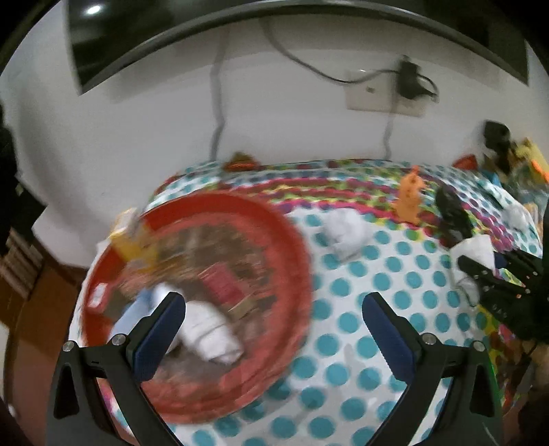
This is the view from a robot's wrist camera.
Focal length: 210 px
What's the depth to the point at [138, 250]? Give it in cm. 24.0
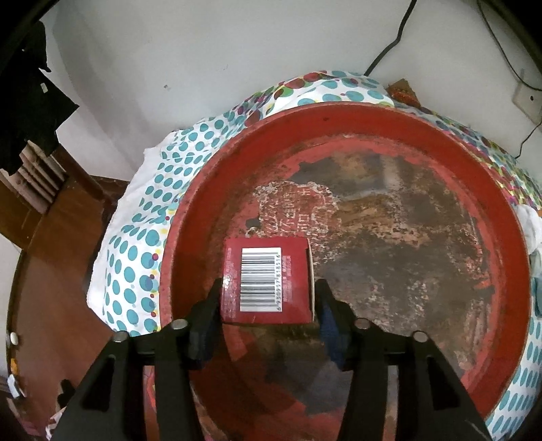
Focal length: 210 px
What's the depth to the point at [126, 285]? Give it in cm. 26.3
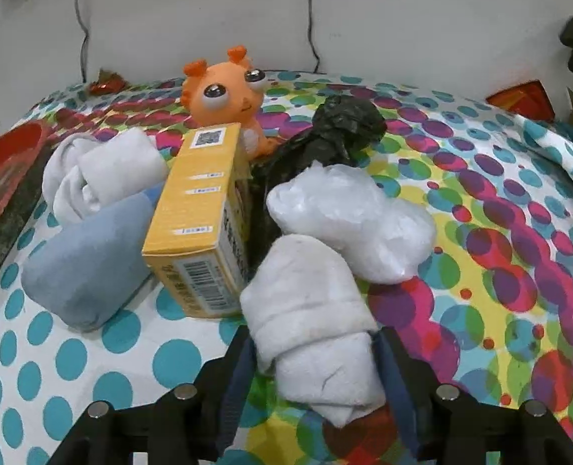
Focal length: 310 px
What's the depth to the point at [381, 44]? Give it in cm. 28.1
